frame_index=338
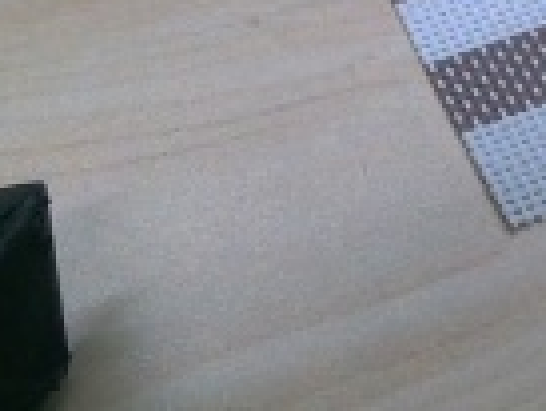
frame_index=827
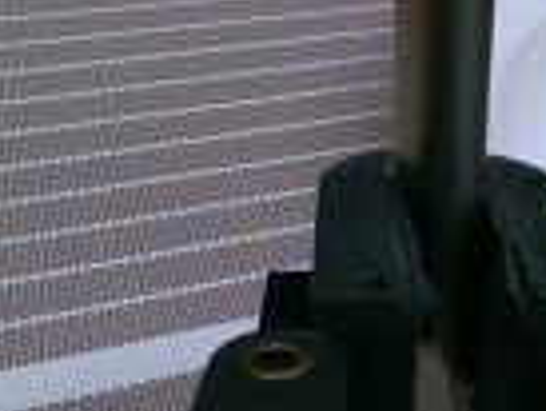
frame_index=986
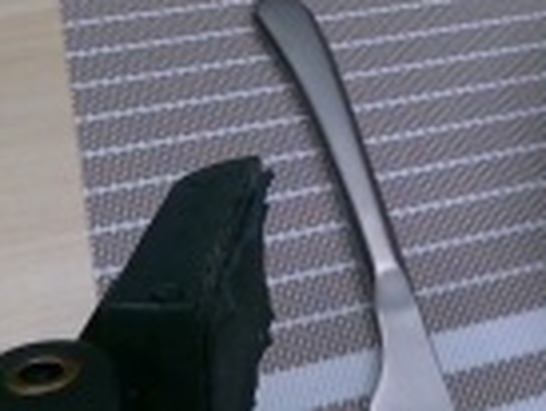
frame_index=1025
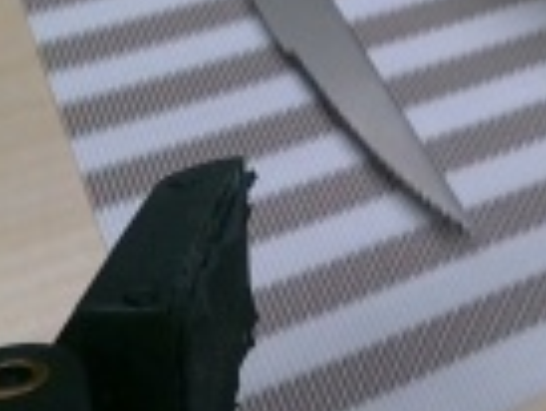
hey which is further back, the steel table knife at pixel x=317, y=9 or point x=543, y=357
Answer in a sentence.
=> In this photo, of the steel table knife at pixel x=317, y=9 and point x=543, y=357, the more distant one is the steel table knife at pixel x=317, y=9.
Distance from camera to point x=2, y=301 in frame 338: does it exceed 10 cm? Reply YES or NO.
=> NO
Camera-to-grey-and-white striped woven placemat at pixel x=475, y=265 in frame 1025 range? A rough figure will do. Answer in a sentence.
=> Measured from the camera, the grey-and-white striped woven placemat at pixel x=475, y=265 in frame 1025 is 21 cm away.
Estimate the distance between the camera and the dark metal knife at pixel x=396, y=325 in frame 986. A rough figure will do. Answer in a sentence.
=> The distance between the lens and the dark metal knife at pixel x=396, y=325 in frame 986 is 22 cm.
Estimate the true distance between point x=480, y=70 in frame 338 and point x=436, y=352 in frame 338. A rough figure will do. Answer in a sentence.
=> As the crow flies, point x=480, y=70 in frame 338 to point x=436, y=352 in frame 338 is 4 cm.
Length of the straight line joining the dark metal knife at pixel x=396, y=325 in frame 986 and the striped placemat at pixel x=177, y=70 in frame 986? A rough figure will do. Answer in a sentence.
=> The Euclidean distance from the dark metal knife at pixel x=396, y=325 in frame 986 to the striped placemat at pixel x=177, y=70 in frame 986 measures 11 cm.
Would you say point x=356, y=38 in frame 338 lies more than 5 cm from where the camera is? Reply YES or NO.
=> YES
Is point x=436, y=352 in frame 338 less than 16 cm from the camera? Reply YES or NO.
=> YES
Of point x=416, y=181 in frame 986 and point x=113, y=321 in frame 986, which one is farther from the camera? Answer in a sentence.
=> From the camera's viewpoint, the farther of point x=113, y=321 in frame 986 and point x=416, y=181 in frame 986 is point x=416, y=181 in frame 986.
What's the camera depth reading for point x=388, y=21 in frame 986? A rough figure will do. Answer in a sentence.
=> In camera coordinates, point x=388, y=21 in frame 986 has a depth of 28 cm.
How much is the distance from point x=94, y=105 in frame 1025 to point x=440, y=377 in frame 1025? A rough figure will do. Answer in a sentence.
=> The segment joining point x=94, y=105 in frame 1025 and point x=440, y=377 in frame 1025 has a length of 11 cm.
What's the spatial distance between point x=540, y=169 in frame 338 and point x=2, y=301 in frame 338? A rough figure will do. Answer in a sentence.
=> From point x=540, y=169 in frame 338 to point x=2, y=301 in frame 338 it is 7 cm.
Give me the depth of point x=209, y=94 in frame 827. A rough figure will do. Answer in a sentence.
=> The camera is separated from point x=209, y=94 in frame 827 by 28 cm.
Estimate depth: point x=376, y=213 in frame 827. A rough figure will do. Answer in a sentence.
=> The distance from the camera to point x=376, y=213 in frame 827 is 9 cm.
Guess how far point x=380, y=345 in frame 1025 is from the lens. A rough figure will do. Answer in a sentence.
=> Looking through the camera, point x=380, y=345 in frame 1025 is about 20 cm away.
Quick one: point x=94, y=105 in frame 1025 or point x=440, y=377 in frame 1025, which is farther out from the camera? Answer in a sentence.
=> Of point x=440, y=377 in frame 1025 and point x=94, y=105 in frame 1025, the more distant from the viewpoint is point x=94, y=105 in frame 1025.
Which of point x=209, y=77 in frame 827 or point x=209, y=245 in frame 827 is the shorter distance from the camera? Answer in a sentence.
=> In the comparison between point x=209, y=77 in frame 827 and point x=209, y=245 in frame 827, the closer to the camera is point x=209, y=245 in frame 827.
